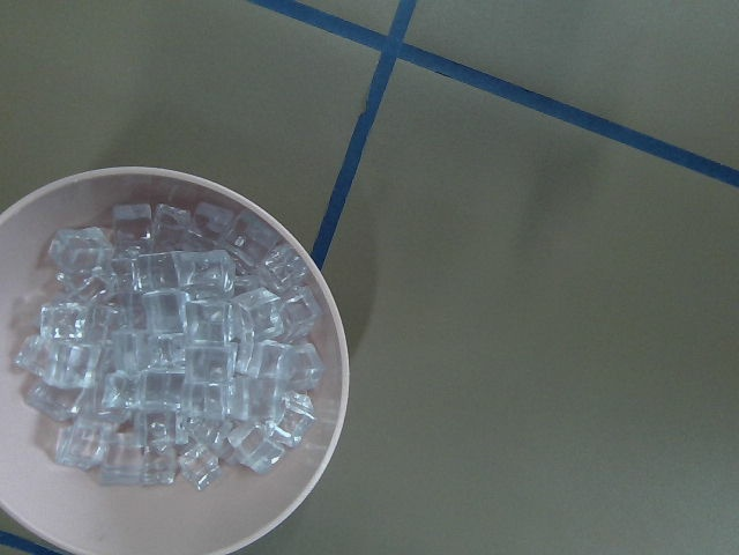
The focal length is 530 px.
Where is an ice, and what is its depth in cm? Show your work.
Location: (199, 463)
Edges: (188, 450), (212, 483)
Span in pixels = √((212 - 188)² + (483 - 450)²) = 41 px
Real span ≈ 2.5 cm
Depth = focal length · real span / span in pixels = 530 · 2.5 / 41 = 32.3 cm
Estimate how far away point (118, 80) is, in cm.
34.0
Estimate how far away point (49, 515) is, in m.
0.280
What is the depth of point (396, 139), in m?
0.345
